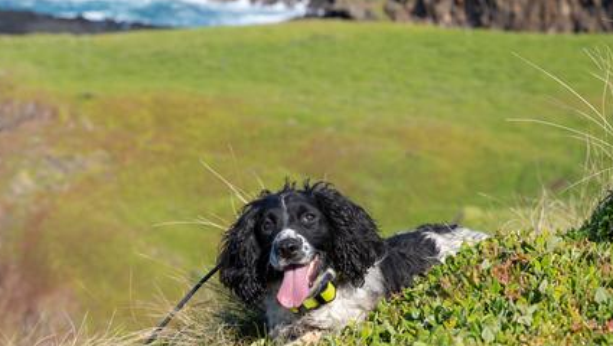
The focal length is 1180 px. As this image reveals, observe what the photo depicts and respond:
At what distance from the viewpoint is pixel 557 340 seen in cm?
698

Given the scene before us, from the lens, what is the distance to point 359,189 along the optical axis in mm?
30883

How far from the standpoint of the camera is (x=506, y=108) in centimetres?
3982

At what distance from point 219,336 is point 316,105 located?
1204 inches

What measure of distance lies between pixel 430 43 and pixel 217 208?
25.4 meters

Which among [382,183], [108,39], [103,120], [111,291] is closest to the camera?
[111,291]

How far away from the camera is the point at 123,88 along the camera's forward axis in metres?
41.5

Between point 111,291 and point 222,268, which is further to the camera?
point 111,291

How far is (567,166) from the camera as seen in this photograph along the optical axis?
31.6m

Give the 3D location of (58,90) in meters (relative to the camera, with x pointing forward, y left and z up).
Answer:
(40.83, 8.61, 2.88)

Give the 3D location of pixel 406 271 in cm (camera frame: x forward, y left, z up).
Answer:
(925, -78, -77)

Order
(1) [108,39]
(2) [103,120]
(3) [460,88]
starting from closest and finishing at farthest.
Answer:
(2) [103,120], (3) [460,88], (1) [108,39]

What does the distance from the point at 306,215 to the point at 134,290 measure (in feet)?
56.3

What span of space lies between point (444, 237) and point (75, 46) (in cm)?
4639

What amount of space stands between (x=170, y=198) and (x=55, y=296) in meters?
5.29

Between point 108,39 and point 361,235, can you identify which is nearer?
point 361,235

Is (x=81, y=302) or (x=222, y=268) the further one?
(x=81, y=302)

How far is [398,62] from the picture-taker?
162 feet

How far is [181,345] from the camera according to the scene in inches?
377

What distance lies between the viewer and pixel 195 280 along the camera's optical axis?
1110cm

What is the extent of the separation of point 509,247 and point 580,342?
1899 millimetres

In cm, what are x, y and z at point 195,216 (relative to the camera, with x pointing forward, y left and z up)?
(2899, 273, -108)

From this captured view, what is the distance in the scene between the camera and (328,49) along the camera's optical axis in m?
52.0
